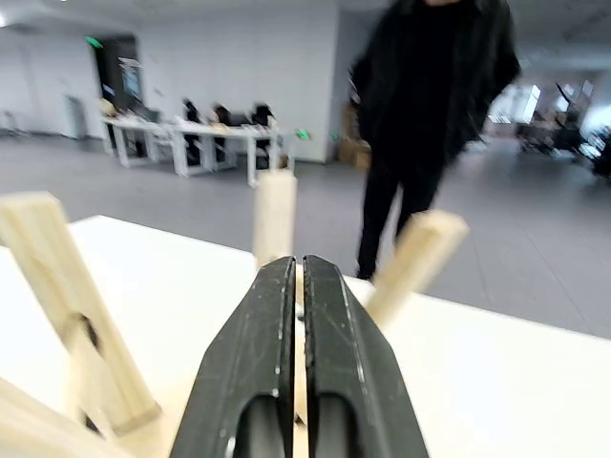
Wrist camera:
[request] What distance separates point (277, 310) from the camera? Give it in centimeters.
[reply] 6.8 cm
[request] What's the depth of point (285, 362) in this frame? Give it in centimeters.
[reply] 5.8 cm
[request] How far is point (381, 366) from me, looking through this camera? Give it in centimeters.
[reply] 5.8 cm
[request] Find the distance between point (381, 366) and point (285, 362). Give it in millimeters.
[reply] 19 mm
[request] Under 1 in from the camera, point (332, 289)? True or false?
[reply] false
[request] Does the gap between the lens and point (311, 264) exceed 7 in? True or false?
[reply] false
